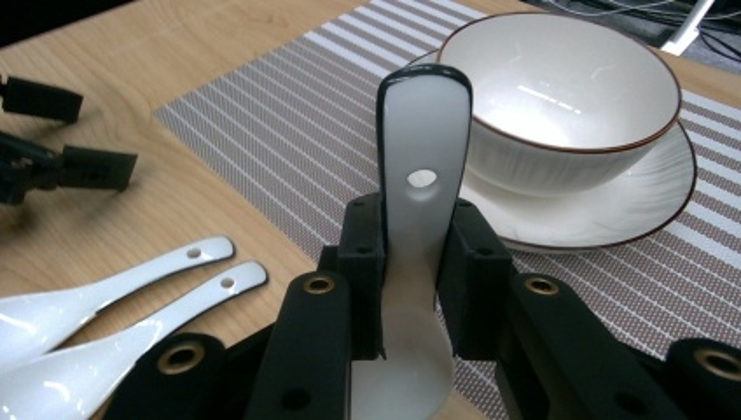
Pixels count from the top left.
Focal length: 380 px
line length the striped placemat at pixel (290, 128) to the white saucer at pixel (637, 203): 0.223 m.
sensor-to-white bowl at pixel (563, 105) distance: 0.219 m.
